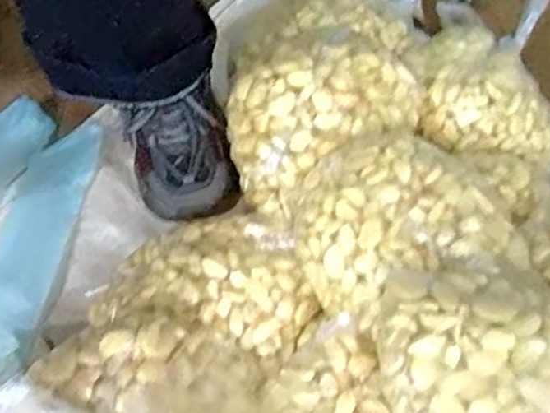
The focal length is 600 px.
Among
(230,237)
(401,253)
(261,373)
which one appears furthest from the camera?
(230,237)

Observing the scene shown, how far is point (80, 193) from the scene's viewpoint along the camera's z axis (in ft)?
2.09

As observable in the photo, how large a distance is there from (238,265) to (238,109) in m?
0.14

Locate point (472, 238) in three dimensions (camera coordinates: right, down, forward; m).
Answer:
(0.151, 0.025, 0.459)

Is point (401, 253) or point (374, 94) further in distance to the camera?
point (374, 94)

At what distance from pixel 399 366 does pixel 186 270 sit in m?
0.21

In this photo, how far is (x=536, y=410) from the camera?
0.38 metres

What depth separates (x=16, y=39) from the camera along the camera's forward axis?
69.4 cm

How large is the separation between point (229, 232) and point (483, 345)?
0.852 feet

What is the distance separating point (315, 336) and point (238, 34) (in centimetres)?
35.5

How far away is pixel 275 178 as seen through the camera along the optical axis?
53.2cm

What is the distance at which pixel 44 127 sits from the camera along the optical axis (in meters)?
0.67

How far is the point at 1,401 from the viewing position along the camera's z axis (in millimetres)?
411

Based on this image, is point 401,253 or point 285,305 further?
point 285,305

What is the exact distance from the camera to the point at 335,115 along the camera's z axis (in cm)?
53.6

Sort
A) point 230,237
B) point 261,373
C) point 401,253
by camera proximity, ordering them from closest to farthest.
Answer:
point 401,253 < point 261,373 < point 230,237

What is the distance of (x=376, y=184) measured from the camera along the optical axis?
1.568 ft

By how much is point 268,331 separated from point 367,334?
0.279ft

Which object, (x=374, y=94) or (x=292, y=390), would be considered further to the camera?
(x=374, y=94)

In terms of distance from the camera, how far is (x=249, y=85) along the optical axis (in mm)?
543

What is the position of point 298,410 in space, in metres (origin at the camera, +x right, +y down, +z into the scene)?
(0.019, 0.163, 0.477)

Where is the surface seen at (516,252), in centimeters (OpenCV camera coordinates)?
(18.5, 3.5, 46.1)

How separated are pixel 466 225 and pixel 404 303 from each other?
0.310ft
